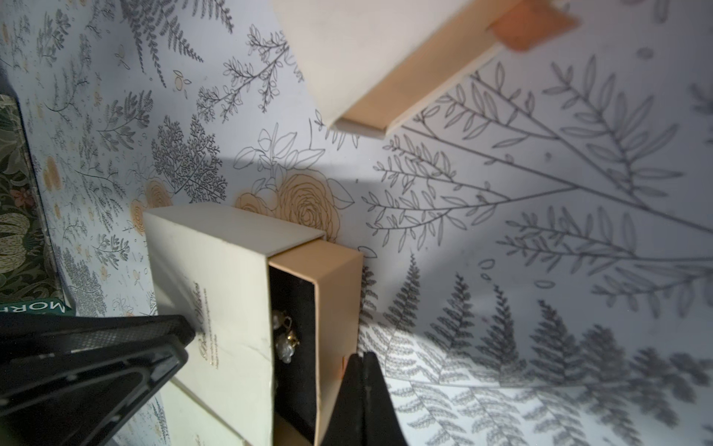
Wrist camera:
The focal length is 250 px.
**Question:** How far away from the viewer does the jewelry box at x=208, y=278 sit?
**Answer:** 10.5 cm.

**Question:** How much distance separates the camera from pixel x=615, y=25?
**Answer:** 6.1 cm.

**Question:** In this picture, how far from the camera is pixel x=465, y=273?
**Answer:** 8.9 cm.

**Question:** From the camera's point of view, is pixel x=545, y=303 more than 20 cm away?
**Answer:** No.

